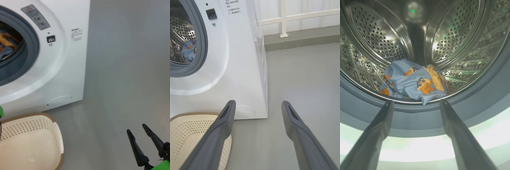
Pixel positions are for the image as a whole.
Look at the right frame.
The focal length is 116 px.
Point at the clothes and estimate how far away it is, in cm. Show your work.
Location: (414, 81)
Endpoints: (384, 73), (448, 90)
Apparent size = √((448 - 384)² + (90 - 73)²) = 66 px
Actual size ≈ 16.8 cm
Depth = focal length × actual size / apparent size = 116 × 16.8 / 66 = 29.5 cm
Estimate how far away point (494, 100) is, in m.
0.184
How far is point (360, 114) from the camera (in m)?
0.187
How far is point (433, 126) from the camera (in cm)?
21.4
